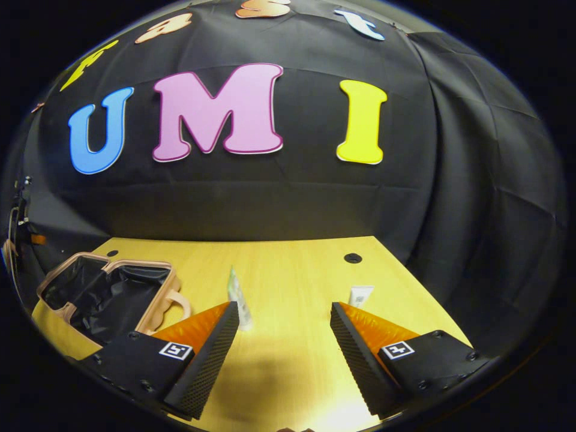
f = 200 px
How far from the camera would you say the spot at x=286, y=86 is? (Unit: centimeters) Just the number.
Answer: 40.1
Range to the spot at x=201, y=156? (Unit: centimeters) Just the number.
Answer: 45.4
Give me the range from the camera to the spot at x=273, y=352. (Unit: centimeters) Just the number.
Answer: 24.7
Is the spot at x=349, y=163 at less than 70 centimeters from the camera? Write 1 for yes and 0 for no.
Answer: 1
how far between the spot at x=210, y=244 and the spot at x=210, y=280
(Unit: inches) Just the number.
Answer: 8.0
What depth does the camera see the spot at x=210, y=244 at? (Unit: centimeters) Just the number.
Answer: 61.1
